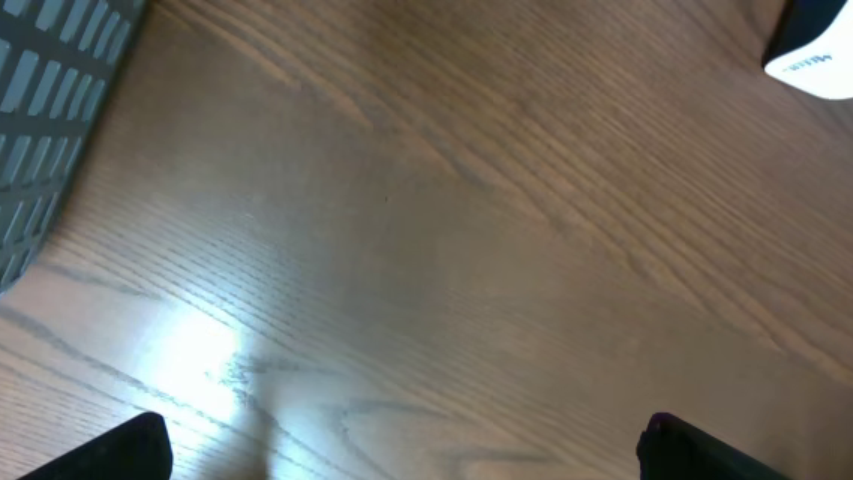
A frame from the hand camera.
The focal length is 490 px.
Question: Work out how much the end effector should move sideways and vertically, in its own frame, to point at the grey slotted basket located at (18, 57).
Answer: Left by 151 mm, up by 64 mm.

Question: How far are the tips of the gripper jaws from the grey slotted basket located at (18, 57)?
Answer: ~214 mm.

